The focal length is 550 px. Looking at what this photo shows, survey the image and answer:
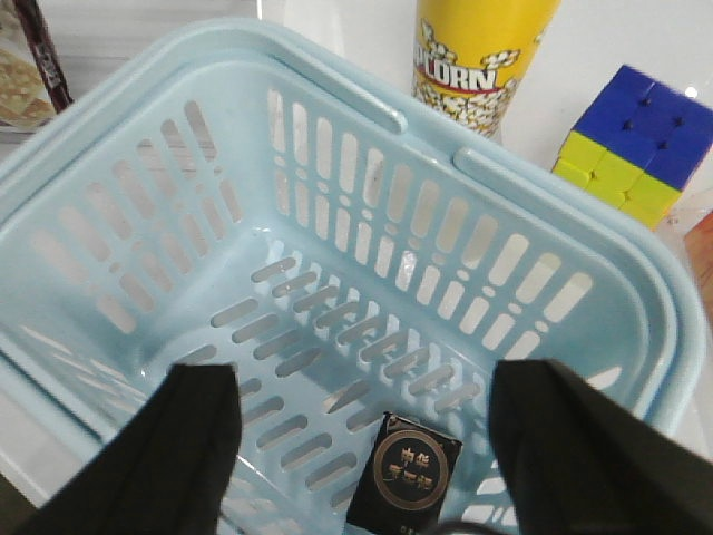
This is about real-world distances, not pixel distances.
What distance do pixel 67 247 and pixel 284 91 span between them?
0.149m

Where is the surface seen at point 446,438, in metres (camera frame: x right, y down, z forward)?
(0.062, 0.122, 0.366)

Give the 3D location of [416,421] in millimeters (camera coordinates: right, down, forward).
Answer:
(42, 113, 371)

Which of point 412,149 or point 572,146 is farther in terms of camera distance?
point 572,146

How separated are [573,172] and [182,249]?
306 mm

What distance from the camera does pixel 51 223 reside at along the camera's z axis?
0.941ft

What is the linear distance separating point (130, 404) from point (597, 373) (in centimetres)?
24.9

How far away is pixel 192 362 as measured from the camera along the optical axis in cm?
40.9

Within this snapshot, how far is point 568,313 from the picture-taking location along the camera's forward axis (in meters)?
0.312

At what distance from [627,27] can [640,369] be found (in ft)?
1.621

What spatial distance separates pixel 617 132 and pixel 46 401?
402 millimetres

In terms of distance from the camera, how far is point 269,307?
1.417 feet

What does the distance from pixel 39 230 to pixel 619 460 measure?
11.27 inches

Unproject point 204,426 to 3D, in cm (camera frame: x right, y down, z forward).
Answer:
(-2.4, 2.8, 9.0)

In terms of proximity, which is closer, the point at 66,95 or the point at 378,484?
the point at 378,484

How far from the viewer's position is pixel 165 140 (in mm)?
326

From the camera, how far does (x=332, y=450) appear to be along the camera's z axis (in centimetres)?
38.3

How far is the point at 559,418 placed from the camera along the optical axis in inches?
3.61

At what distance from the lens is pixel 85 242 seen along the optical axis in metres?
0.314

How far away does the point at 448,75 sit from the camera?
0.433 m

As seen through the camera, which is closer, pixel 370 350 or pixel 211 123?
pixel 211 123

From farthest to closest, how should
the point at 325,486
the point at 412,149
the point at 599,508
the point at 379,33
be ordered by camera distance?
the point at 379,33 → the point at 325,486 → the point at 412,149 → the point at 599,508

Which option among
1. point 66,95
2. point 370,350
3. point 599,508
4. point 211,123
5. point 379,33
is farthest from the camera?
point 379,33
